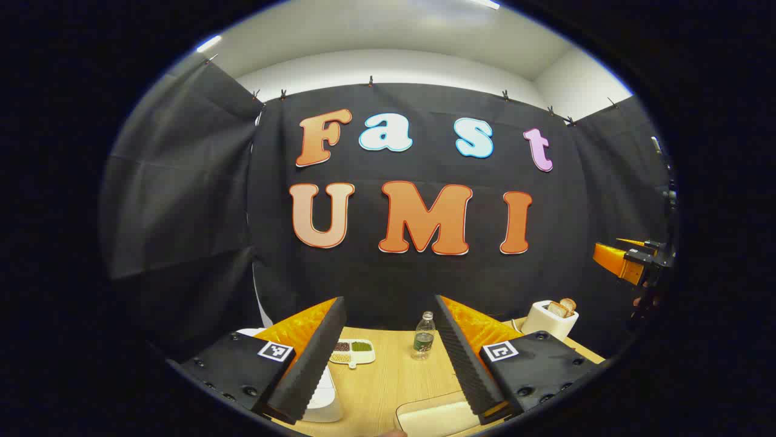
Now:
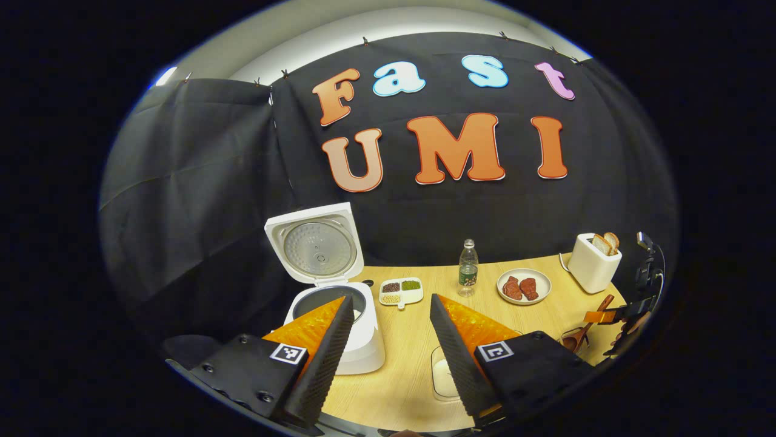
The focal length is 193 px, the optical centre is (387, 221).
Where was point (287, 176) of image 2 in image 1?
[246, 209]
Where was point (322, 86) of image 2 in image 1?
[311, 121]
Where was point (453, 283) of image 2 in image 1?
[407, 348]
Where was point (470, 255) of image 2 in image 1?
[427, 325]
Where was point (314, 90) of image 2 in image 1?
[302, 123]
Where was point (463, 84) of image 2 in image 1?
[448, 150]
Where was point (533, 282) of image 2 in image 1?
hidden
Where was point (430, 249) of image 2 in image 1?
[380, 314]
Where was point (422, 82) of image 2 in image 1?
[409, 142]
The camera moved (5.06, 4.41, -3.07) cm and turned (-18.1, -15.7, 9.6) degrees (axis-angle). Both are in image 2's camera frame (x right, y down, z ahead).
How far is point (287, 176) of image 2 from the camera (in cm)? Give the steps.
Match in image 1: (246, 209)
Lens distortion: too large to triangulate
Depth ~ 100.9 cm
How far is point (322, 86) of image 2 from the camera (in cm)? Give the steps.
Match in image 1: (311, 121)
Lens distortion: too large to triangulate
Depth ~ 75.3 cm
